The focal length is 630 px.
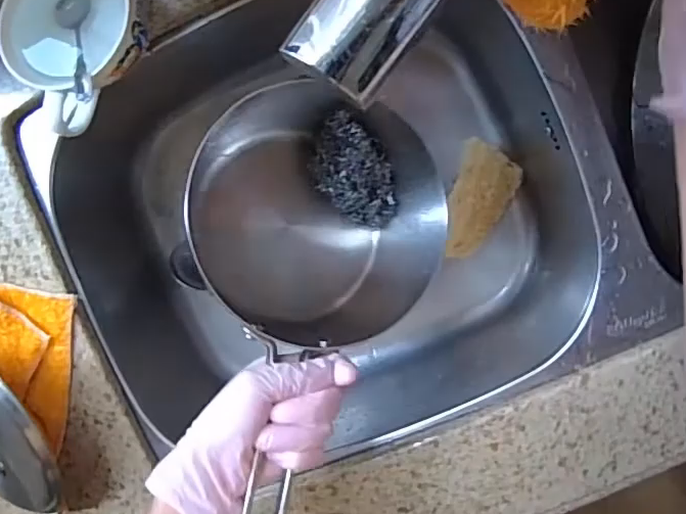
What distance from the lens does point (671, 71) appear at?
0.30 metres

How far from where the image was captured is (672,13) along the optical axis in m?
0.29

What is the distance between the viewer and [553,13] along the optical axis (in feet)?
0.54

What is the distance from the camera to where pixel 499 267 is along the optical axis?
0.65 meters

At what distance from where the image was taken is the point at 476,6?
1.950 ft

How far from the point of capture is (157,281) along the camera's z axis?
642 mm

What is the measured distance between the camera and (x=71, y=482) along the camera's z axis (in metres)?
0.50

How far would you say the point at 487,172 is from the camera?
598mm

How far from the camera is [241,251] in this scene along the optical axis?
19.69 inches
